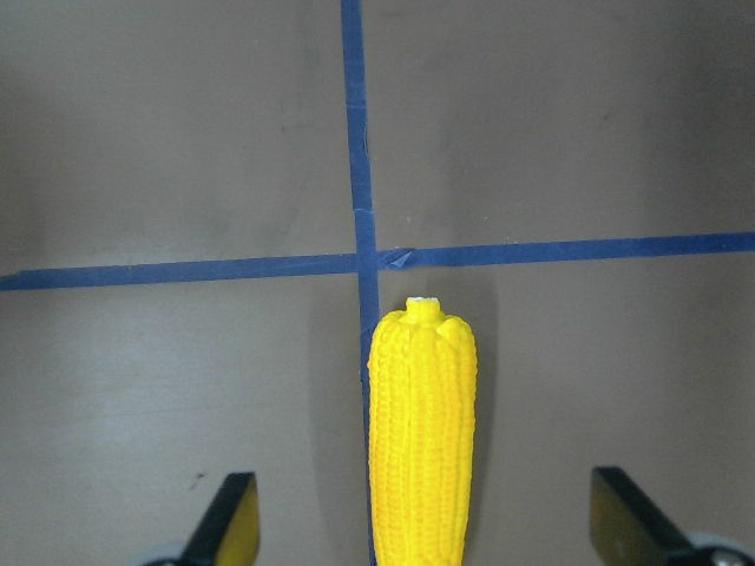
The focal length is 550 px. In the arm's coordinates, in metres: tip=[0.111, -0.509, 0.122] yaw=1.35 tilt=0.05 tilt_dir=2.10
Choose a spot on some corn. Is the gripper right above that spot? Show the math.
Corn: at (422, 359)
Spot straight below the gripper: (402, 404)
Gap right in the picture ≈ 0.009 m
Gap up in the picture ≈ 0.019 m
Picture right, in the arm's axes = (cos(yaw), sin(yaw)) = (cos(1.35), sin(1.35)) = (0.219, 0.976)
Picture up, in the arm's axes = (-sin(yaw), cos(yaw)) = (-0.976, 0.219)
Move = gap right × picture right + gap up × picture up = 0.009 × (0.219, 0.976) + 0.019 × (-0.976, 0.219) = (-0.017, 0.013) m
Goal = tip + move = (0.111, -0.509) + (-0.017, 0.013) = (0.094, -0.496) m
Length of the move = √((-0.017)² + 0.013²) = 0.021 m
Lined up (within 0.02 m)? 0.021 ≥ 0.02, so no
